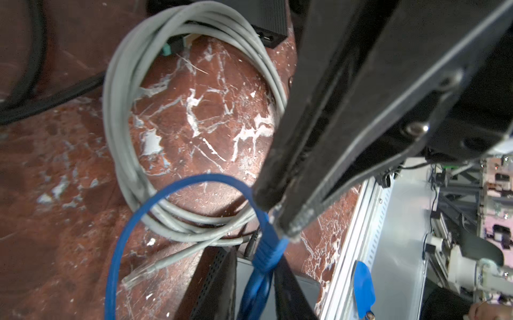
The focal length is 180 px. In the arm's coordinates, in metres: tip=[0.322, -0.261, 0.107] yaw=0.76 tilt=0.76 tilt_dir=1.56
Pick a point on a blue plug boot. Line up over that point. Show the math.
Blue plug boot: pixel (270, 249)
Going straight down, the gripper lands at: (253, 263)
Gap right in the picture ~ -0.002 m
Gap up in the picture ~ 0.013 m
Picture right, in the arm's axes = (cos(yaw), sin(yaw)) = (cos(0.76), sin(0.76)) = (0.725, 0.689)
Picture up, in the arm's axes = (-sin(yaw), cos(yaw)) = (-0.689, 0.725)
Move = gap right * picture right + gap up * picture up = -0.002 * (0.725, 0.689) + 0.013 * (-0.689, 0.725) = (-0.010, 0.008) m
Goal = tip + move = (0.322, -0.261) + (-0.010, 0.008) = (0.312, -0.253) m
Length of the move = sqrt((-0.010)**2 + 0.008**2) = 0.013 m
Lined up before the move (within 0.02 m)? 0.013 < 0.02, so yes
